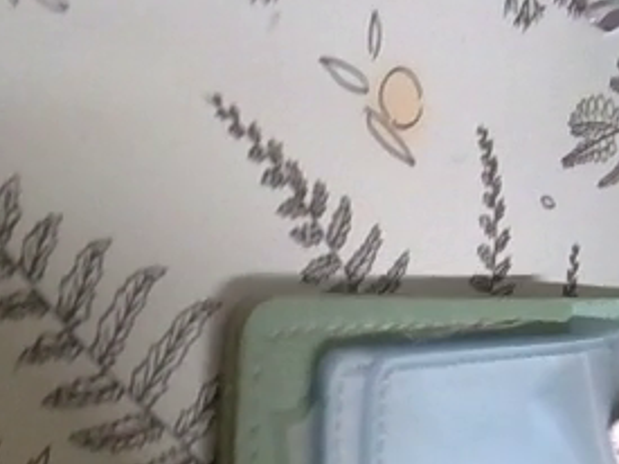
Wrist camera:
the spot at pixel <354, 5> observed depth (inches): 4.2
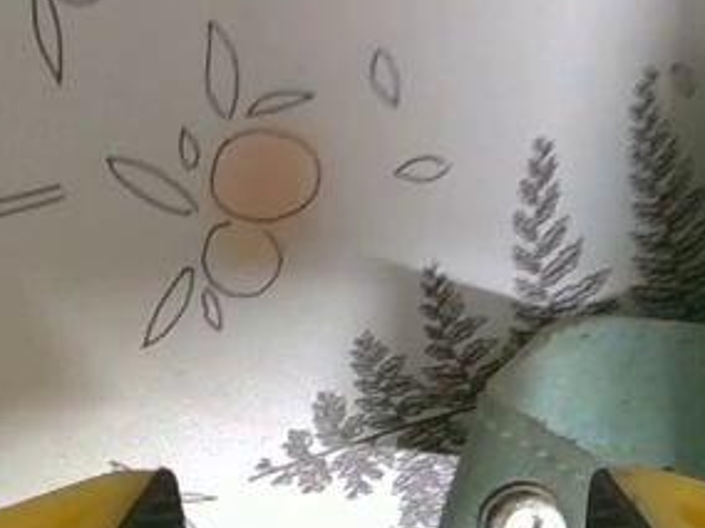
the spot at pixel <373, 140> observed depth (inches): 4.5
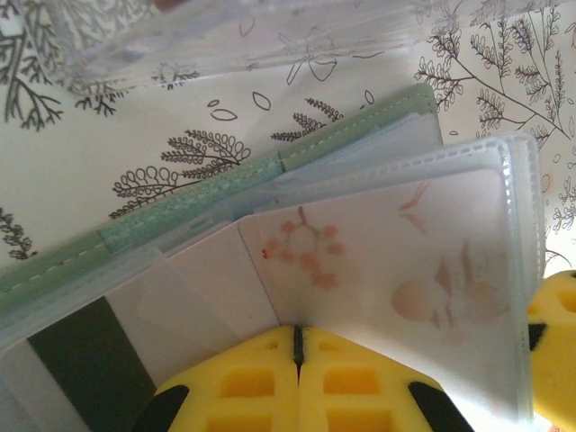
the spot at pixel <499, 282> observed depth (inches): 2.8
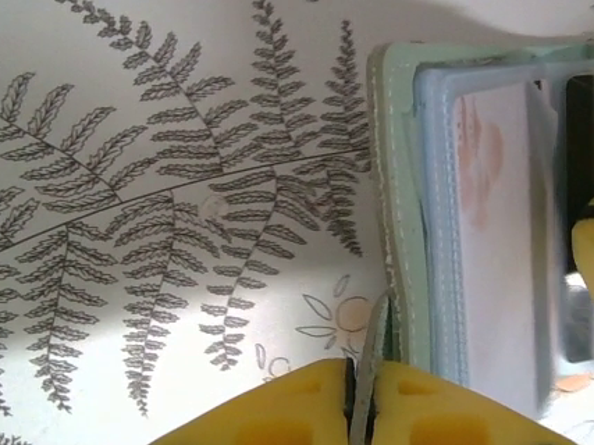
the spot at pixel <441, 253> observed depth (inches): 4.1
